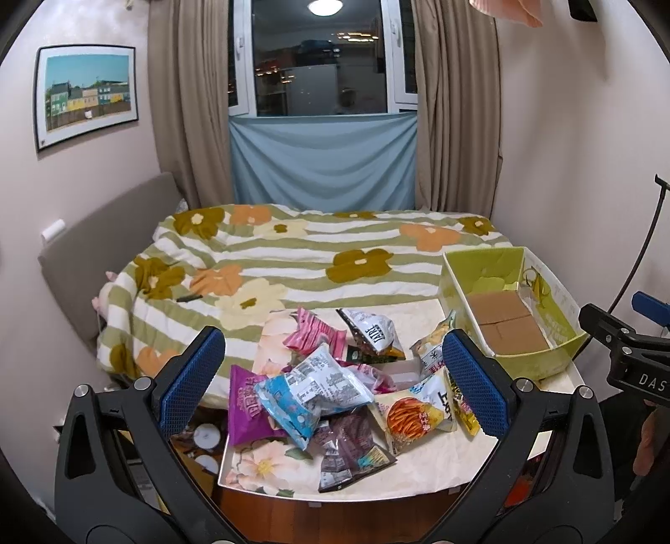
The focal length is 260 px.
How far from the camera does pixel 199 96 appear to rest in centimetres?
114.7

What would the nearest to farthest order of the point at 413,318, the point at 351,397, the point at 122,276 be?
1. the point at 351,397
2. the point at 413,318
3. the point at 122,276

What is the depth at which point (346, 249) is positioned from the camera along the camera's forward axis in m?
1.210

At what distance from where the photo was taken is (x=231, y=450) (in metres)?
0.298

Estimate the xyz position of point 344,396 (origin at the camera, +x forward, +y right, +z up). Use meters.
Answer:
(0.286, 0.011, -0.173)

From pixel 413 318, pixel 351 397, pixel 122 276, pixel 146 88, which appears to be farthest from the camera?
pixel 146 88

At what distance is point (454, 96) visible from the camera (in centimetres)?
115.8

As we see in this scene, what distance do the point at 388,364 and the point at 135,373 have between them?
84.5cm

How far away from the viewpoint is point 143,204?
3.624 ft

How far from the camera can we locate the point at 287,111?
1441 millimetres

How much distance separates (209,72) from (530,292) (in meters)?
1.789

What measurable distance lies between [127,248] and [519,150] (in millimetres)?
2122

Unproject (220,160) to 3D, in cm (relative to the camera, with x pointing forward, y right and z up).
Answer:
(139.2, -70.8, 58.6)

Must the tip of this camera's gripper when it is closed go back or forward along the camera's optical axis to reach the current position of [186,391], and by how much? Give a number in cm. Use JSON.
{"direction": "back", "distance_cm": 5.8}

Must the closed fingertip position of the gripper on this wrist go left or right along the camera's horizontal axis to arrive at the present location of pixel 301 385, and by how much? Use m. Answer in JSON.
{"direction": "left", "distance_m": 0.040}

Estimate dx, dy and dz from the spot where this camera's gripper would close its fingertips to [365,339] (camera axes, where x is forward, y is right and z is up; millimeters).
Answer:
(268, 48, -99)

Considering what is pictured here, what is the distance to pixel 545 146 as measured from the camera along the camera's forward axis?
2.836 ft

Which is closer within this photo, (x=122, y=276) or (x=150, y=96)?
(x=122, y=276)

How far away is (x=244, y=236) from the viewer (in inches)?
50.68

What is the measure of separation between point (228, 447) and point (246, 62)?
183.5 centimetres

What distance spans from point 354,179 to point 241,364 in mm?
1304

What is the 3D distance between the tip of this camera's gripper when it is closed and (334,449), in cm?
25.0

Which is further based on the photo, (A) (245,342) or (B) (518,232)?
(B) (518,232)

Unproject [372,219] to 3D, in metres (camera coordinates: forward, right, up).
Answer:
(1.429, 0.206, 0.206)

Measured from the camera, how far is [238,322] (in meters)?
0.832

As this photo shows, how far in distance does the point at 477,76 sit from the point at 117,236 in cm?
210.2
